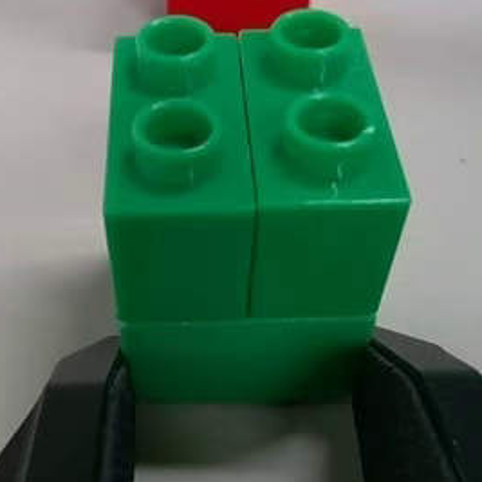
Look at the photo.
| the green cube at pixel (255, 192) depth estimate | 3.0 in |
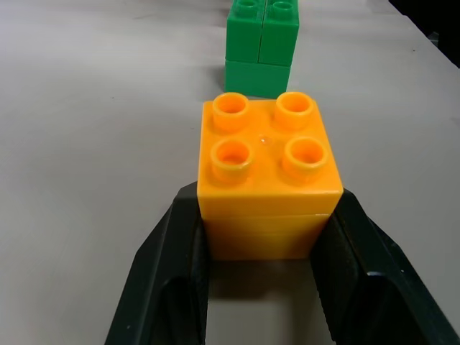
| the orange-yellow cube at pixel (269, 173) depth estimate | 2.6 in |
